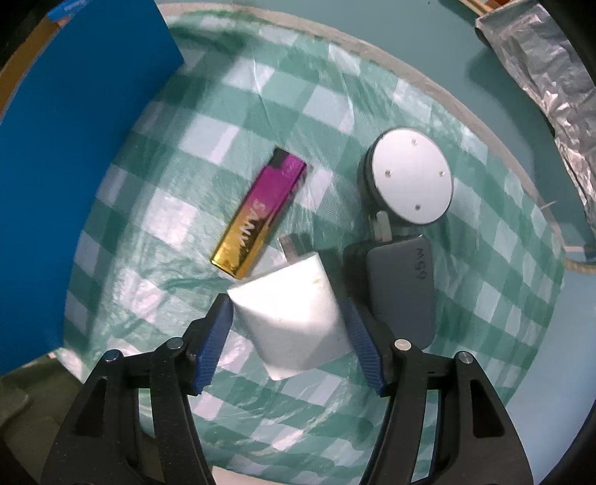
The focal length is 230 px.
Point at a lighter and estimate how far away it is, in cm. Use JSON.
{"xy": [261, 213], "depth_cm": 12.8}
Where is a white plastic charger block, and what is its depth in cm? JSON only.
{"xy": [294, 313], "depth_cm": 11.0}
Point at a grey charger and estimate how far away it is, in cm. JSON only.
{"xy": [404, 287], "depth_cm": 10.3}
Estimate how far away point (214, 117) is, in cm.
13.7
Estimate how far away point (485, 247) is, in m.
0.141
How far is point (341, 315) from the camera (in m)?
0.113
